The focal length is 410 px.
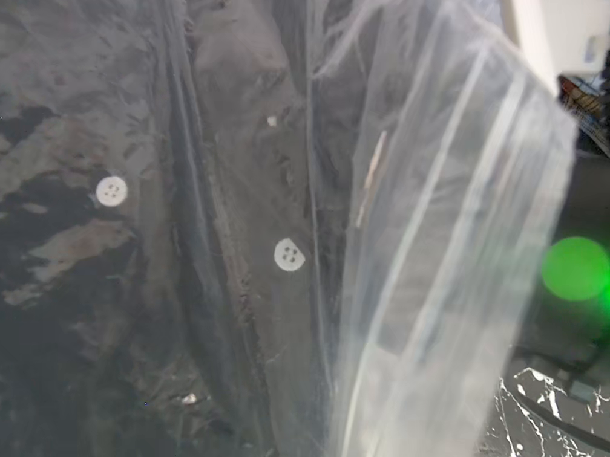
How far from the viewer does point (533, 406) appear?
24.8 centimetres

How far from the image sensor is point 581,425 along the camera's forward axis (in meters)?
0.249

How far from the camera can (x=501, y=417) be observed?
0.244 m

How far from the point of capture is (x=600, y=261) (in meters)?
0.091

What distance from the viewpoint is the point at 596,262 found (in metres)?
0.092
